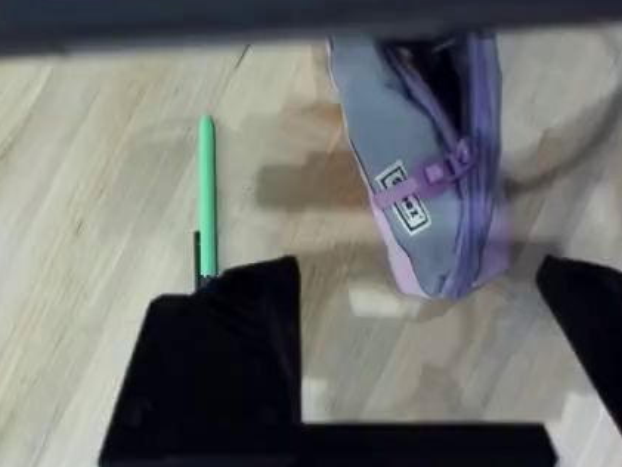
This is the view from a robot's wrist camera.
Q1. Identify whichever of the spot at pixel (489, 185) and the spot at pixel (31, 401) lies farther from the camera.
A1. the spot at pixel (31, 401)

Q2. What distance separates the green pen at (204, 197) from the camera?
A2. about 36.9 cm

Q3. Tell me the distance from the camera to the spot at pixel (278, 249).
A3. about 36.2 cm

